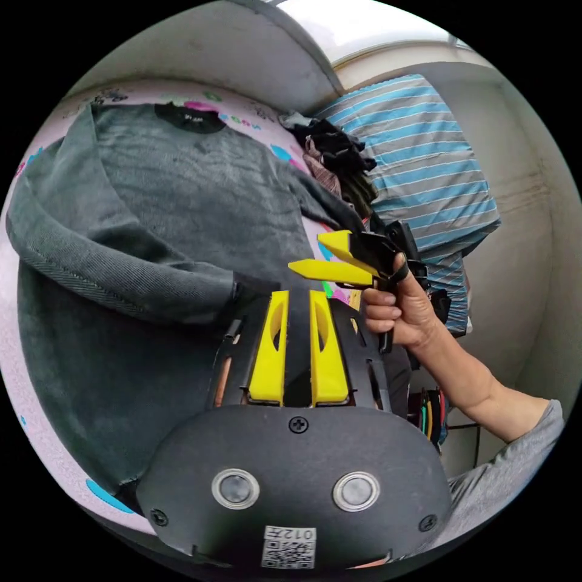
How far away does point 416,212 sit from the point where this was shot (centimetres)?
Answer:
75.8cm.
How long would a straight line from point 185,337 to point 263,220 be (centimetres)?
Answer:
21.8cm.
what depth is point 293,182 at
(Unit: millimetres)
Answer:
385mm.
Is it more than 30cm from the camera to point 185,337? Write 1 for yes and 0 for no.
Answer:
0
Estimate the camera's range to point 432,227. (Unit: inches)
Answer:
29.8in.
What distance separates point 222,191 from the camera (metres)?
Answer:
0.220m.
